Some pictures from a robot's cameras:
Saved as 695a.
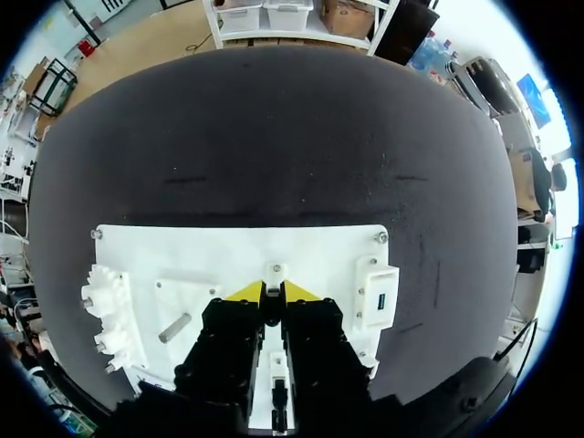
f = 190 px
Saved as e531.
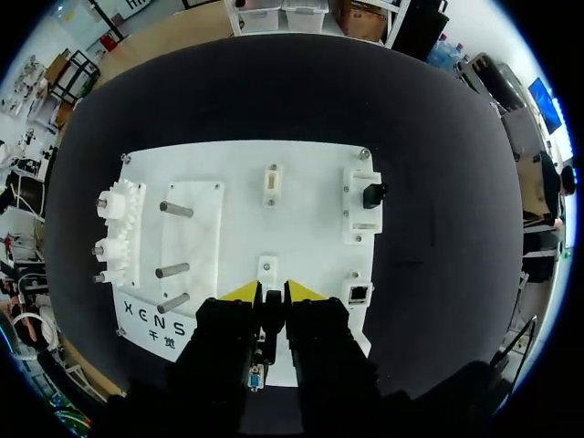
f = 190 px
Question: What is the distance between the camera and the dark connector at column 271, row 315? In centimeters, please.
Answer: 8.6 cm

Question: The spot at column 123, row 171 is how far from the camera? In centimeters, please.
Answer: 18.4 cm

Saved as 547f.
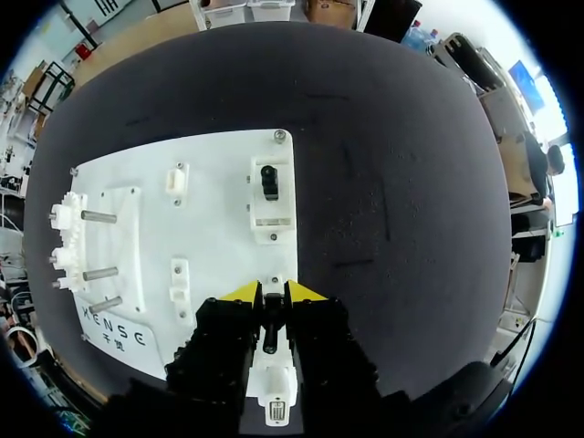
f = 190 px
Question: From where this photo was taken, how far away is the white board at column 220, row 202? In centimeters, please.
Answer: 14.4 cm

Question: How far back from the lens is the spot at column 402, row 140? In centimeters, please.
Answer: 16.6 cm

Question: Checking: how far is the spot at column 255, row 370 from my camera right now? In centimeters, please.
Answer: 12.7 cm

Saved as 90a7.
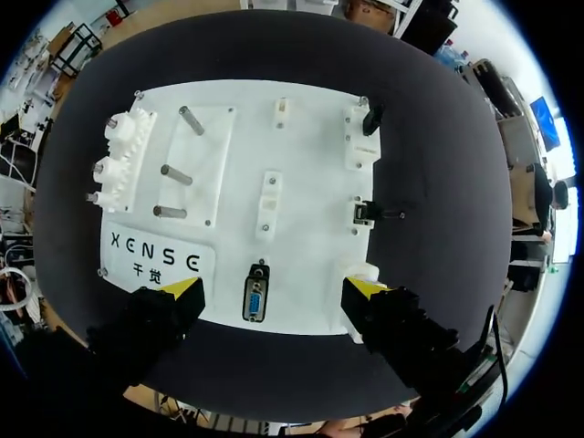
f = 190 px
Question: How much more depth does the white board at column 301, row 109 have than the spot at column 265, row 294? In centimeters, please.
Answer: 5.4 cm

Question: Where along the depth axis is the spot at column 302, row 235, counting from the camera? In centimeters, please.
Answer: 16.5 cm

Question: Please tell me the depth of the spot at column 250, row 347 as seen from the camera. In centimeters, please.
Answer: 16.4 cm

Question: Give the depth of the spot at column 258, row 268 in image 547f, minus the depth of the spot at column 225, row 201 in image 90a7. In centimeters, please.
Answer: -2.5 cm

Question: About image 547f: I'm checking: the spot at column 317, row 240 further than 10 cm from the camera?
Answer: Yes

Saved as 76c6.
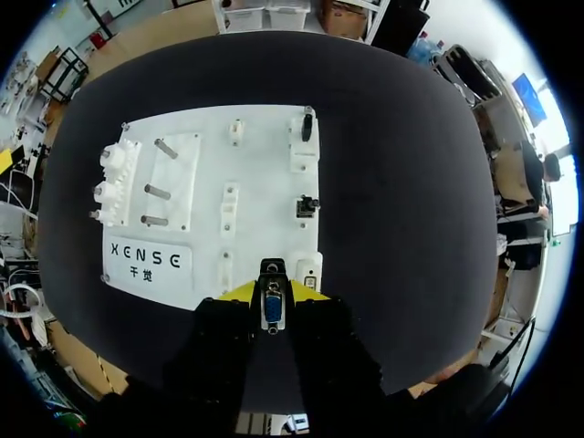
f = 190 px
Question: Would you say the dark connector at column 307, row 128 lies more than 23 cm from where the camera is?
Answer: No

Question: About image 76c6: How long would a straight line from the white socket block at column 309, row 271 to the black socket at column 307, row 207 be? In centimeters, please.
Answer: 6.5 cm

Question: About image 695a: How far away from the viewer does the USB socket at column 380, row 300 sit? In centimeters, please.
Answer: 12.0 cm

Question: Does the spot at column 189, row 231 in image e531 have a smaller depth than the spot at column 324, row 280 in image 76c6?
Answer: Yes

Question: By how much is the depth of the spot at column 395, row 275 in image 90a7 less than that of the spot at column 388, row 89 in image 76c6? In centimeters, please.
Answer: 6.6 cm

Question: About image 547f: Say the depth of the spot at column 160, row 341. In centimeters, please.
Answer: 12.8 cm

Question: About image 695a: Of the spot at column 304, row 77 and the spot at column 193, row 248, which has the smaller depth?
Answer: The spot at column 193, row 248

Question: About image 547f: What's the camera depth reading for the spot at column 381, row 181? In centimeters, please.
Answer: 16.0 cm

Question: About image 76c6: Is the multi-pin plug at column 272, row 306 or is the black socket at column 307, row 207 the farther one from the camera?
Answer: The black socket

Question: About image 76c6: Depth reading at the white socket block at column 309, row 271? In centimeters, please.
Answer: 14.1 cm

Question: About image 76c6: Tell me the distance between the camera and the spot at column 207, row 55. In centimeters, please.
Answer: 23.9 cm

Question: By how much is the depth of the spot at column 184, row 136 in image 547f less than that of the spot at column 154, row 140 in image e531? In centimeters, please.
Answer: 3.4 cm

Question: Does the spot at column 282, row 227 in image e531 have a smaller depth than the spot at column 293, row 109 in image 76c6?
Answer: Yes

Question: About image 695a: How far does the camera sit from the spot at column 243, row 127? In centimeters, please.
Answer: 16.0 cm

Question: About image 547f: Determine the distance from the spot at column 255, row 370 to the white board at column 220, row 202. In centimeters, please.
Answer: 14.9 cm

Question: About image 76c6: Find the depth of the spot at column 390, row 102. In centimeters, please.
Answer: 23.6 cm

